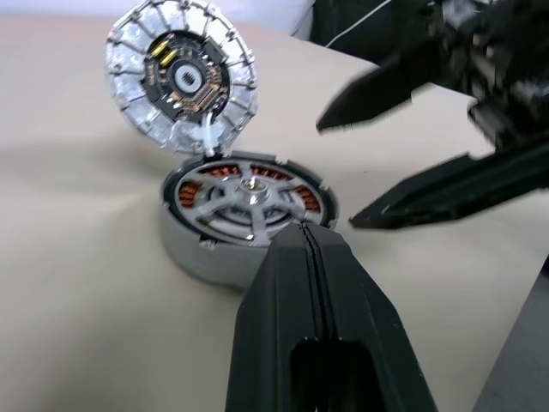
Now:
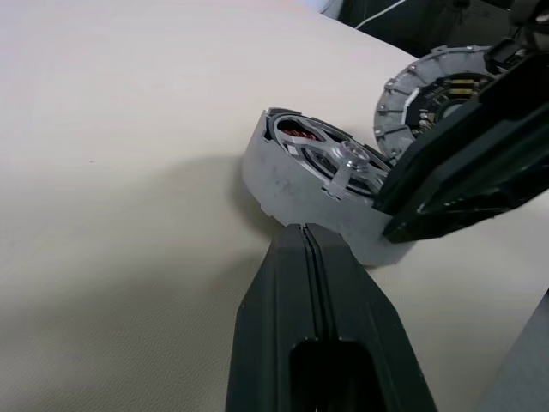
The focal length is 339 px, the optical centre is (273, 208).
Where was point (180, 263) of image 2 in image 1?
[168, 324]
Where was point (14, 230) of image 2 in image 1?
[10, 313]
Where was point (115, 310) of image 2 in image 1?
[110, 380]
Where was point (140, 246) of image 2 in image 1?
[129, 312]
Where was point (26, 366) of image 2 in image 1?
out of view
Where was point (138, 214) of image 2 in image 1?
[126, 279]
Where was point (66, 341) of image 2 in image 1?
out of view
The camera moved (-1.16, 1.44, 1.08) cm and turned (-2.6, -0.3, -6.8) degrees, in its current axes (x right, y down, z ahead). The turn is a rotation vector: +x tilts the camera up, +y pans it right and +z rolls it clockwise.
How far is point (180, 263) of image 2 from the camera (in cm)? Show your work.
Same point in image 1: (168, 324)
Lens distortion: small
With the camera's turn undone = (168, 324) rotated by (2.6, 0.3, 6.8) degrees = (159, 294)
Parallax in y = 294 - 263 = 31 px
Pixels from centre = 294 - 208 = 86 px
Depth = (focal length * move down - pixels from centre * move ahead) / parallax = (339 * 1.44 - 86 * 1.08) / 31 = (488.16 - 92.88) / 31 = 395.28 / 31 = 12.8 cm
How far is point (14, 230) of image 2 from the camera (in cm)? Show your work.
Same point in image 1: (10, 313)
Lens distortion: small
With the camera's turn undone = (10, 313) rotated by (2.6, 0.3, 6.8) degrees = (6, 265)
Parallax in y = 265 - 230 = 35 px
Pixels from centre = 265 - 208 = 57 px
Depth = (focal length * move down - pixels from centre * move ahead) / parallax = (339 * 1.44 - 57 * 1.08) / 35 = (488.16 - 61.56) / 35 = 426.6 / 35 = 12.2 cm
